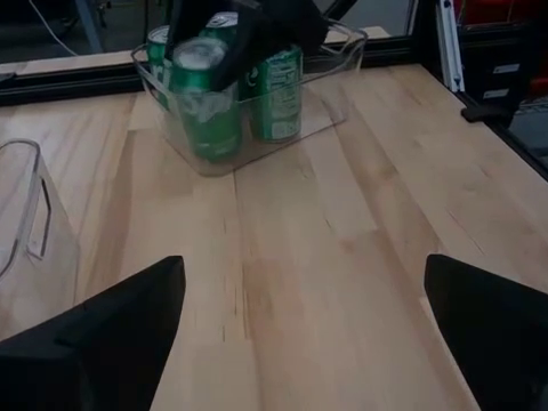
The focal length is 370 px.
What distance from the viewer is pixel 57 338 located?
6.1 centimetres

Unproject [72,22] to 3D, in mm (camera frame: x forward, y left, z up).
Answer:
(2461, 1362, 1238)

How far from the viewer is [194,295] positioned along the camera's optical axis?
31.0 cm

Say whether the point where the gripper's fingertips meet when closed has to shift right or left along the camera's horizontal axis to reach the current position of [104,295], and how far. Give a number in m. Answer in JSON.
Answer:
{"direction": "left", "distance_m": 0.045}

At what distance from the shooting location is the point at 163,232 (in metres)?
0.365

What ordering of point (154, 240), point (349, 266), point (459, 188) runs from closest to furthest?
point (349, 266) < point (154, 240) < point (459, 188)

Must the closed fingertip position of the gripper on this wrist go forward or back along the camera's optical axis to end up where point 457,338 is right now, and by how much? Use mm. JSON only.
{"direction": "back", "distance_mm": 18}

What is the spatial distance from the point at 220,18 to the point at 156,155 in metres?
0.179

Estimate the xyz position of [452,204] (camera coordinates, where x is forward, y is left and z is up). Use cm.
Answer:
(38.0, -18.2, 0.1)

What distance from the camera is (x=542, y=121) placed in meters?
1.916

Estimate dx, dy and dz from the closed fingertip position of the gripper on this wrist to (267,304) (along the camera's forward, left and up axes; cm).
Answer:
(19.2, 1.3, -6.1)

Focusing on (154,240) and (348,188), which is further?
(348,188)

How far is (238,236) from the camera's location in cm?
35.7

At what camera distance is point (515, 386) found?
7.3 cm

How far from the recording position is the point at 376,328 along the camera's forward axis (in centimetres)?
28.2

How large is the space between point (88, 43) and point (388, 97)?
2634mm

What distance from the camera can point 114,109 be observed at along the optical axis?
551mm

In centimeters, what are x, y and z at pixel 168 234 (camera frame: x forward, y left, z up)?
(36.2, 10.4, -2.9)

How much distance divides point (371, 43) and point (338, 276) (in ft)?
1.615

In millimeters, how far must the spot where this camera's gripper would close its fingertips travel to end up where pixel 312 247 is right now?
237

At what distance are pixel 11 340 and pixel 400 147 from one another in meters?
0.452

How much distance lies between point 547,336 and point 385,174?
36.8cm

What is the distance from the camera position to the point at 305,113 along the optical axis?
52.0 centimetres

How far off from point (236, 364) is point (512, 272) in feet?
0.794

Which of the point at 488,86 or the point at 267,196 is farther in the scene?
the point at 488,86

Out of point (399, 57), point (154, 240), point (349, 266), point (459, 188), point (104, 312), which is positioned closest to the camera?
point (104, 312)

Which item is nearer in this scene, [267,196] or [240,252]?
[240,252]
